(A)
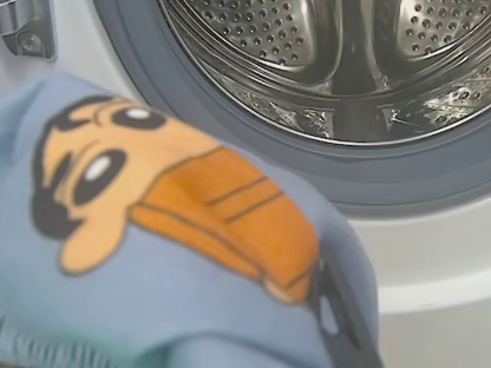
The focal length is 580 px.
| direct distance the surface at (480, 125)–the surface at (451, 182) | 2.6 inches |
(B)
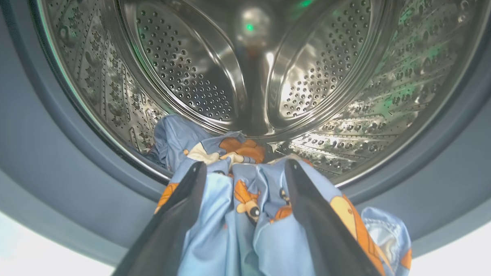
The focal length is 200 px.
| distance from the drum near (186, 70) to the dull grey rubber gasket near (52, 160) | 13.4 inches |
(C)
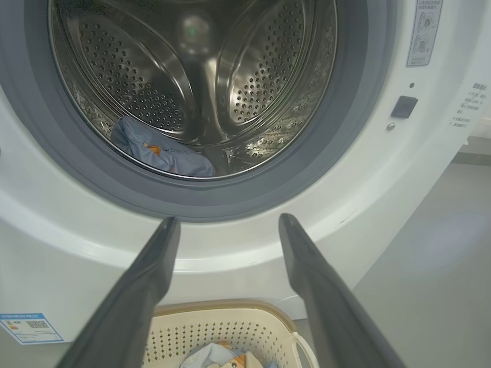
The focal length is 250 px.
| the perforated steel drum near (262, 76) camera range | 22.1 inches |
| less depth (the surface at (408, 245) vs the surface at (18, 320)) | the surface at (18, 320) |
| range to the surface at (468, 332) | 22.0 inches |
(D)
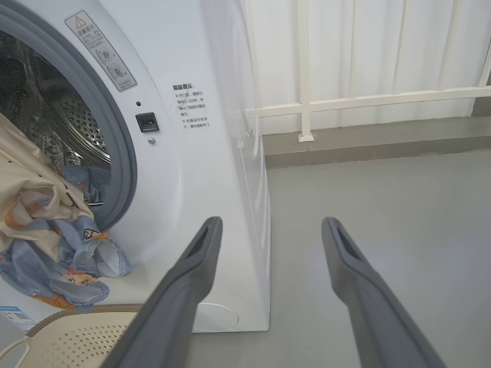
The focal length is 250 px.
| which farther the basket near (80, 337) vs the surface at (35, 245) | the basket near (80, 337) |
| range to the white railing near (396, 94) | 38.7 inches |
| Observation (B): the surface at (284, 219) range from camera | 4.9 inches |
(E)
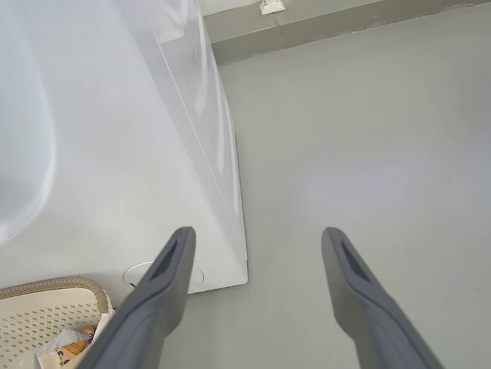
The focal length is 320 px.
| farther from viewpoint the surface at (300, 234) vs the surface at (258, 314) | the surface at (300, 234) |
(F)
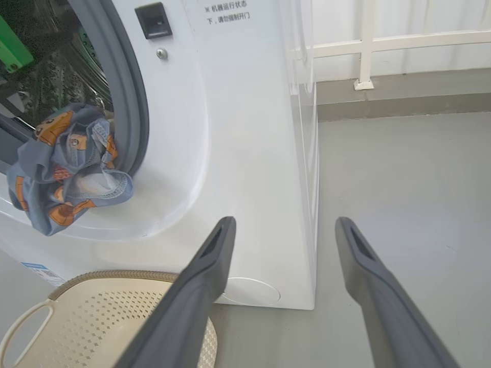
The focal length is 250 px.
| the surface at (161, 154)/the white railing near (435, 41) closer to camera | the surface at (161, 154) |
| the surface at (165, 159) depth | 11.0 inches |
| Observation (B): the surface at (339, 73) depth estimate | 16.2 inches |
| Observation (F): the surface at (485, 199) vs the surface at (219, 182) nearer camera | the surface at (219, 182) |
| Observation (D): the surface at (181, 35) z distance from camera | 9.2 inches |
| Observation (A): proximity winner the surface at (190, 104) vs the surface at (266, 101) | the surface at (190, 104) |
